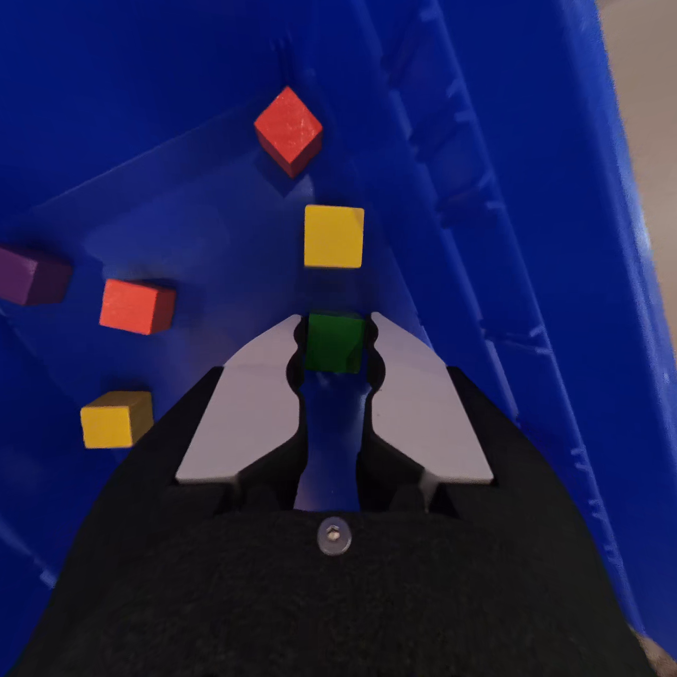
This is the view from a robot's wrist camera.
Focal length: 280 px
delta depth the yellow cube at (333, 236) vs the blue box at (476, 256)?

Roughly 28 millimeters

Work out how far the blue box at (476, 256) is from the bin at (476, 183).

Roughly 23 millimeters

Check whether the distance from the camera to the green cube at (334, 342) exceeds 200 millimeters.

No

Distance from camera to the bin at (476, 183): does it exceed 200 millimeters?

No

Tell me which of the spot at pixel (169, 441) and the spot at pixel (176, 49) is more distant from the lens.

The spot at pixel (176, 49)

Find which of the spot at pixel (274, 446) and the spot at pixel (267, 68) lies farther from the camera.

The spot at pixel (267, 68)

